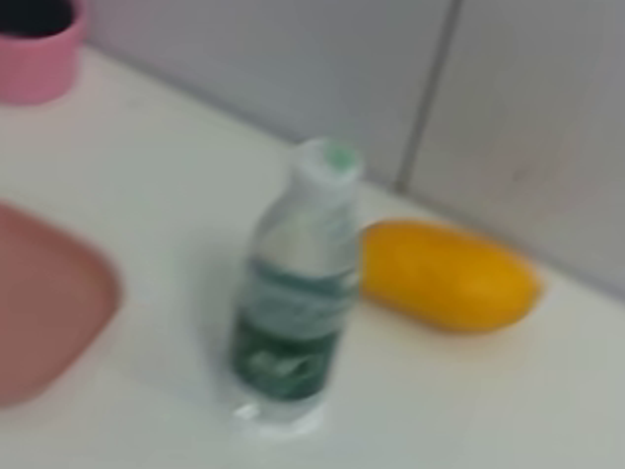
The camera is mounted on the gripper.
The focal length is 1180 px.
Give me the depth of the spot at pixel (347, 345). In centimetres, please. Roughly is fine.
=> 70 cm
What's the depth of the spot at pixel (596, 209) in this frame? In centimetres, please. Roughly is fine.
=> 77 cm
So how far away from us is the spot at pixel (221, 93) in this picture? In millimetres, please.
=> 842 mm
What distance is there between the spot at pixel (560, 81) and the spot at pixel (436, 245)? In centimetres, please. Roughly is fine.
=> 13 cm
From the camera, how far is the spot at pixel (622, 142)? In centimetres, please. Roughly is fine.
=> 73 cm
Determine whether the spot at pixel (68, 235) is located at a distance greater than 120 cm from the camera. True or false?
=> false
